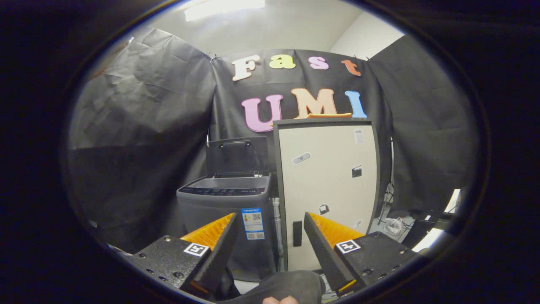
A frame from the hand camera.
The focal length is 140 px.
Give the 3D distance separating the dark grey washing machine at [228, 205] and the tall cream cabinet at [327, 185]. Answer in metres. 0.309
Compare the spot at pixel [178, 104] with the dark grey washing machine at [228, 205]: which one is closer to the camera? dark grey washing machine at [228, 205]
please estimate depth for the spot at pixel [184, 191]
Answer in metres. 0.412
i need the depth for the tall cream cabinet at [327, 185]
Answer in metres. 0.389
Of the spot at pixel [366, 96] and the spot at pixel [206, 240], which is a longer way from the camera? spot at pixel [366, 96]
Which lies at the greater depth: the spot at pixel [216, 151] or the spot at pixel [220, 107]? spot at pixel [220, 107]
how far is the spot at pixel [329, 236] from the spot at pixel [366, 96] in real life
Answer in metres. 1.253
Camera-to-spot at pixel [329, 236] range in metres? 0.088
